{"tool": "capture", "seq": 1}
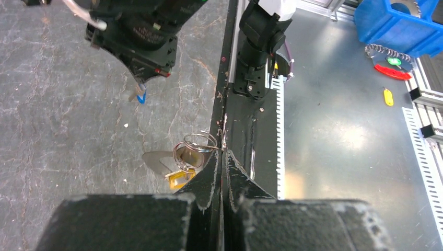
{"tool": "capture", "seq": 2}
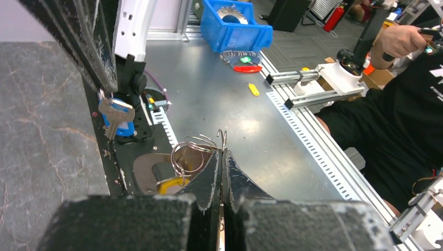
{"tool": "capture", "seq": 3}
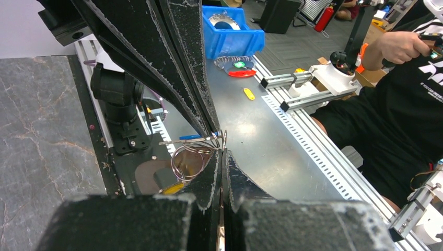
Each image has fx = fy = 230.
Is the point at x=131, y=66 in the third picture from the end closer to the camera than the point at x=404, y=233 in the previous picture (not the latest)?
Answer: yes
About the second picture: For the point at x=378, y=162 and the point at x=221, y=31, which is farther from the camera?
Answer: point at x=378, y=162
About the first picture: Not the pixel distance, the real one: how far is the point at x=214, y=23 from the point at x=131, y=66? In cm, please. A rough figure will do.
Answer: 32
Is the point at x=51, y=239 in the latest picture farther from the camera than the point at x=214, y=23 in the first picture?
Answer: no
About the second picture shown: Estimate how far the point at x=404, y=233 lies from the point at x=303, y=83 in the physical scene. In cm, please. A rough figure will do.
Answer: 53
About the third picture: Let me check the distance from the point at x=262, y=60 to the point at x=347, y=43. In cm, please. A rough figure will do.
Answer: 179
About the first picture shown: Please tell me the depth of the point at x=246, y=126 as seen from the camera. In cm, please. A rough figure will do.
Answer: 46
